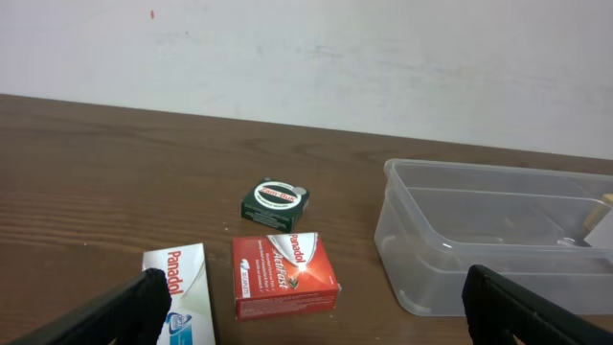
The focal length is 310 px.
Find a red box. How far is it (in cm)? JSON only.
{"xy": [285, 284], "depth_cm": 26.1}
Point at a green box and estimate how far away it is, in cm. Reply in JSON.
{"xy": [275, 202], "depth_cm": 36.0}
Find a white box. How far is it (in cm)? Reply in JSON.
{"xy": [188, 325], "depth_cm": 22.1}
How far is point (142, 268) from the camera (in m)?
0.26
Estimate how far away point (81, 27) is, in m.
0.51
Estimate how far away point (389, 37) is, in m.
0.54
